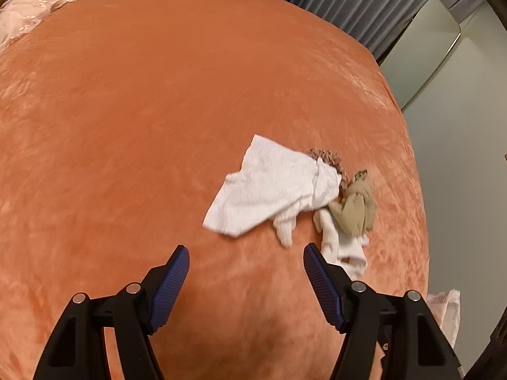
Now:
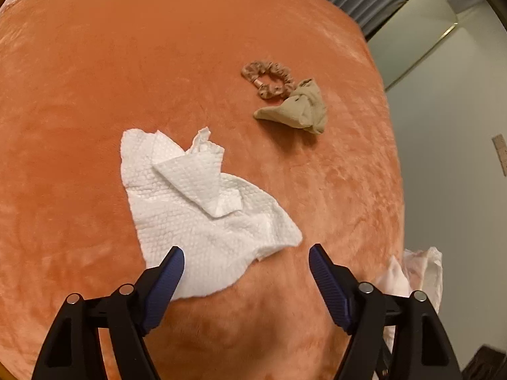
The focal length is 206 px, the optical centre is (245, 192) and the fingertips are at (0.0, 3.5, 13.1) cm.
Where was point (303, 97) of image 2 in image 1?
[359, 198]
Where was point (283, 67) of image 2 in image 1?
[335, 155]
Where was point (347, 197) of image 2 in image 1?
[387, 277]
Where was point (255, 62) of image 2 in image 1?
[309, 152]
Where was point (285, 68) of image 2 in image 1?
[336, 156]
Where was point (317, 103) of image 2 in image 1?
[371, 202]
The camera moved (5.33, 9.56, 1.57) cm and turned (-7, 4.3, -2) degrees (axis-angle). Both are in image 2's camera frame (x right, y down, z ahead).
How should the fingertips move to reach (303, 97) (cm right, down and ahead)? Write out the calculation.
Match in image 1: (359, 198)
Lens distortion: too large to triangulate
Depth by eye ≈ 20.9 cm
Right of the camera ≈ 6.6 cm
Down from the camera ≈ -10.7 cm
Offset = (right, down, depth) − fingertips = (6.6, -10.7, 20.9) − (0.0, 3.5, 13.1) = (6.6, -14.2, 7.8) cm
Between the fingers? no
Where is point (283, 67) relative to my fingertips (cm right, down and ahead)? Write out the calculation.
Match in image 1: (335, 155)
Lens distortion: too large to triangulate
Depth by eye ≈ 24.9 cm
Right of the camera ≈ 5.5 cm
Down from the camera ≈ -17.7 cm
Offset = (right, down, depth) − fingertips = (5.5, -17.7, 24.9) − (0.0, 3.5, 13.1) = (5.5, -21.2, 11.8) cm
Between the fingers? no
